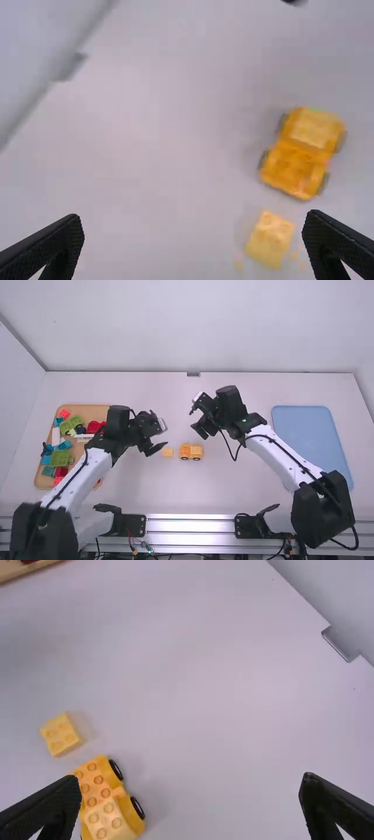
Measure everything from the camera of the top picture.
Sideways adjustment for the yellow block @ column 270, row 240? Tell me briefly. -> Roughly 2.9 inches to the right for the yellow block @ column 270, row 240.
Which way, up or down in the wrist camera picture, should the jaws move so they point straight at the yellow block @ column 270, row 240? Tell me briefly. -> Go down to aim at the yellow block @ column 270, row 240.
